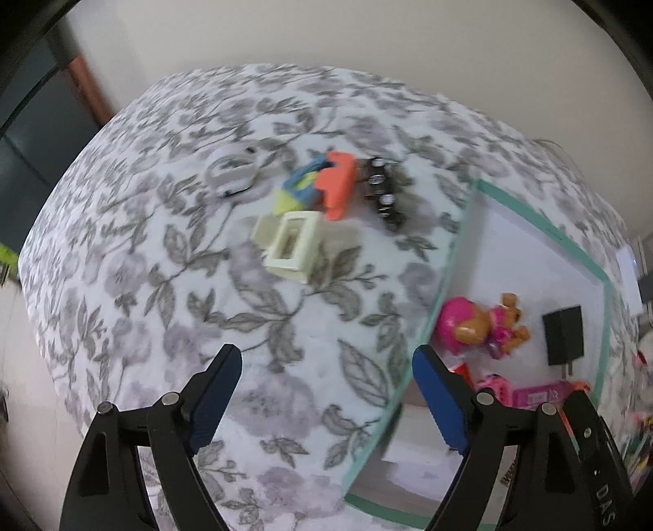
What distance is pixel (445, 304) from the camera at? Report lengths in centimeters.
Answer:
Roughly 15.7 cm
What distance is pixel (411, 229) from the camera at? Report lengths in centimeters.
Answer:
Roughly 21.4 cm
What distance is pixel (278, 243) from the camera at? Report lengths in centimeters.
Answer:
Roughly 18.9 cm
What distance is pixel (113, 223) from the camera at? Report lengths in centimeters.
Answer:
Roughly 24.2 cm
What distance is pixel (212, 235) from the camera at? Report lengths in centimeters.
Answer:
Roughly 22.2 cm
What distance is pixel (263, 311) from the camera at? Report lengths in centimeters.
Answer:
Roughly 19.5 cm
